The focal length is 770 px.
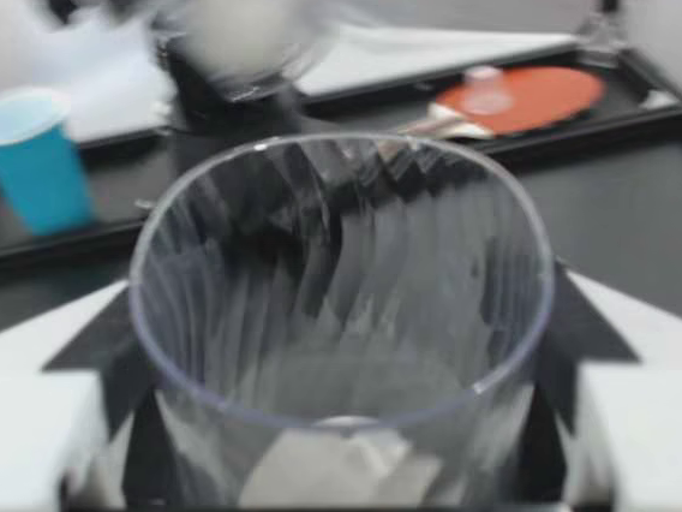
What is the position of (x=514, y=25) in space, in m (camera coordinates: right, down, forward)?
(0.213, -0.283, 0.945)

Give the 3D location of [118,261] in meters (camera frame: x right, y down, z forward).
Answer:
(-0.196, 0.005, 0.674)

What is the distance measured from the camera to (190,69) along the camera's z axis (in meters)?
0.617

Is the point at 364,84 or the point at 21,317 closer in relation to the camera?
the point at 21,317

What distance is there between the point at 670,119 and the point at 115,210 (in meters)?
0.536

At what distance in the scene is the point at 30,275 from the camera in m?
0.673

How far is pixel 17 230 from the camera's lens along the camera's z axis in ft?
2.406

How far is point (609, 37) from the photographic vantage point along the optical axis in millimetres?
854

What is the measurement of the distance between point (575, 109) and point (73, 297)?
49.5cm

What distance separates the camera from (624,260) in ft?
1.933

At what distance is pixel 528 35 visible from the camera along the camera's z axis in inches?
36.81

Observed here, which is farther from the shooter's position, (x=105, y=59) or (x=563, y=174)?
(x=105, y=59)

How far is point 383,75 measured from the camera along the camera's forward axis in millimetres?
911

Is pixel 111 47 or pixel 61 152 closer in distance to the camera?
pixel 61 152

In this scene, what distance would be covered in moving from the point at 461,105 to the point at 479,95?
0.026m

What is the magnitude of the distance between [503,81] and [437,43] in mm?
149

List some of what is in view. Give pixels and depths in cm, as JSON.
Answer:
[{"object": "blue cup", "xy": [34, 158], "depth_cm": 65.7}, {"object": "orange paddle", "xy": [515, 97], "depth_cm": 79.6}]

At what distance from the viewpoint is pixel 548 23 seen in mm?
924
